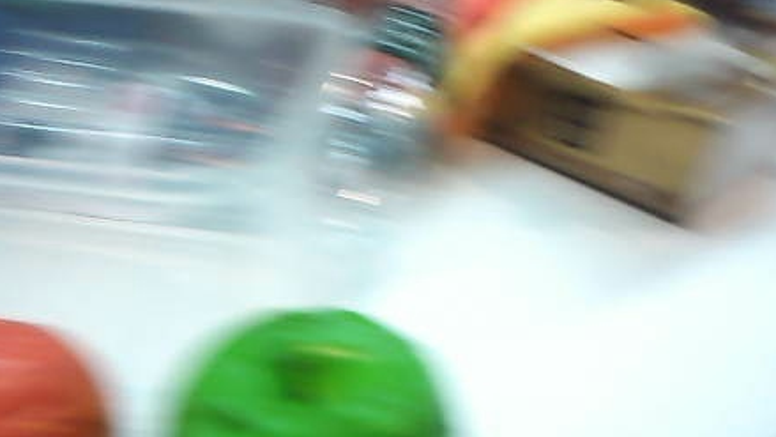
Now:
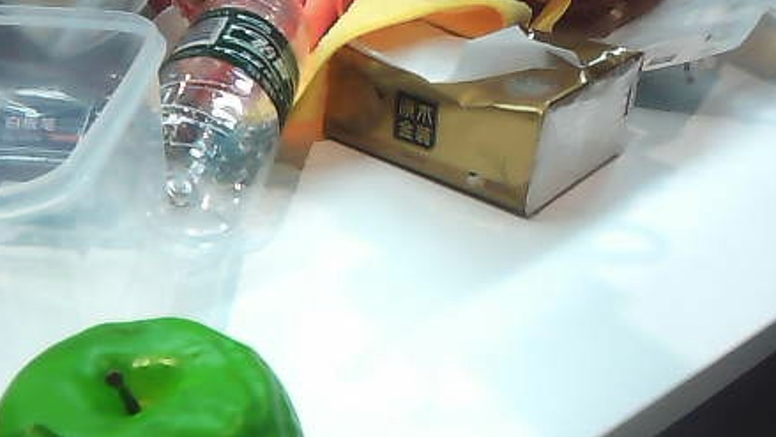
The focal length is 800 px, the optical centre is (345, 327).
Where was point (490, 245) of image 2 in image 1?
[643, 255]
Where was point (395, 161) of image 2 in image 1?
[544, 162]
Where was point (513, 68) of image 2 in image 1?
[681, 72]
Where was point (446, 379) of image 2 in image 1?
[599, 391]
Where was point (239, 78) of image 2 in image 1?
[397, 75]
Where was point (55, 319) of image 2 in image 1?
[207, 299]
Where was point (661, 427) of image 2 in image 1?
out of view
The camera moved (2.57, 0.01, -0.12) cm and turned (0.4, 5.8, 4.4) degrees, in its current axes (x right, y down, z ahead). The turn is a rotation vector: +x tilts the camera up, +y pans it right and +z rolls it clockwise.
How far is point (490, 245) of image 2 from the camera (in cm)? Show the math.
In image 1: (643, 255)
Lens distortion: small
With the camera's turn undone = (643, 255) rotated by (-0.4, -5.8, -4.4) degrees = (548, 244)
Disparity in x = 548 - 490 = 58 px
Pixels from centre = 548 - 345 = 203 px
Depth = (focal length * move right - pixels from centre * move ahead) / disparity = (800 * 2.57 - 203 * (-0.12)) / 58 = (2056 - (-24.36)) / 58 = 2080.36 / 58 = 35.9 cm
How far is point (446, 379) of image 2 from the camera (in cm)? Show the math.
In image 1: (599, 391)
Lens distortion: small
With the camera's turn undone = (599, 391) rotated by (-0.4, -5.8, -4.4) degrees = (517, 379)
Disparity in x = 517 - 446 = 71 px
Pixels from centre = 517 - 345 = 172 px
Depth = (focal length * move right - pixels from centre * move ahead) / disparity = (800 * 2.57 - 172 * (-0.12)) / 71 = (2056 - (-20.64)) / 71 = 2076.64 / 71 = 29.2 cm
